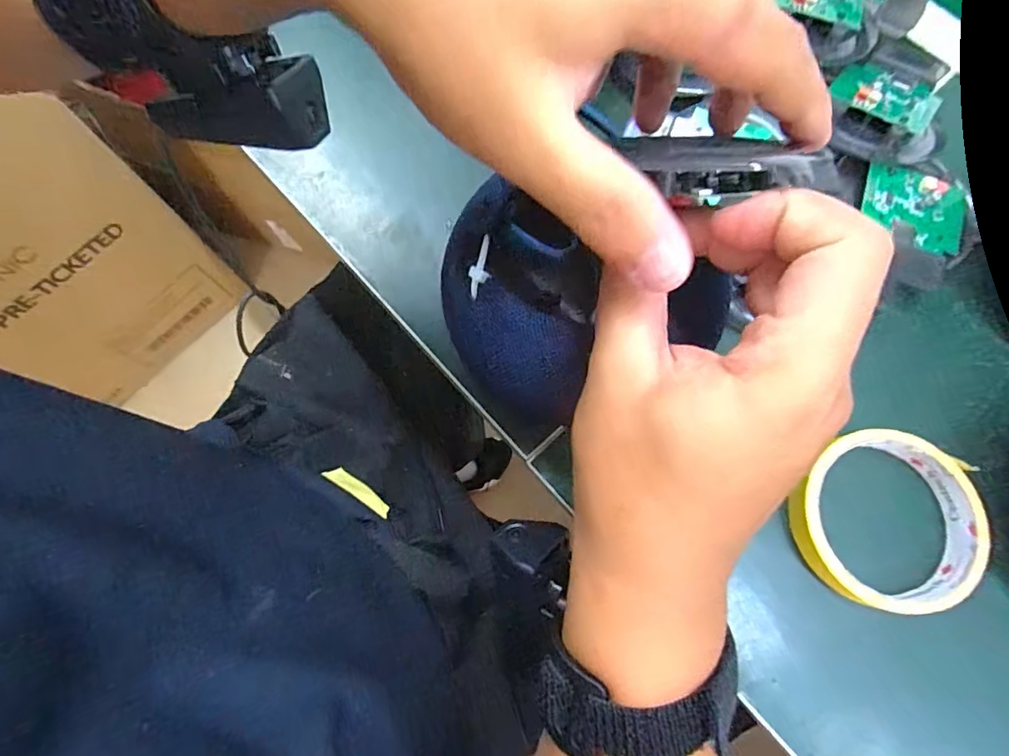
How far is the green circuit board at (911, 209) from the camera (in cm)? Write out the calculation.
Opposite edges: (863, 191), (964, 226)
Actual size ≈ 6.3 cm
Size in the image = √((964 − 863)² + (226 − 191)²) = 107 px
Focal length ≈ 520 px
Depth = focal length × actual size ÷ size in the image = 520 × 6.3 ÷ 107 = 30.6 cm
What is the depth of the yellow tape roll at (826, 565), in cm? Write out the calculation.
Opposite edges: (787, 519), (988, 519)
Actual size ≈ 10.1 cm
Size in the image = 988 − 787 = 201 px
Depth = focal length × actual size ÷ size in the image = 520 × 10.1 ÷ 201 = 26.1 cm
